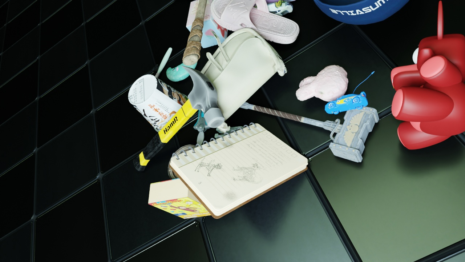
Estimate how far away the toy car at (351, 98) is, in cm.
61.4
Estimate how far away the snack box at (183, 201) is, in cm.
67.5
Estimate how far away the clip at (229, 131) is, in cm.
76.4
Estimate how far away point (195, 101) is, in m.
0.755
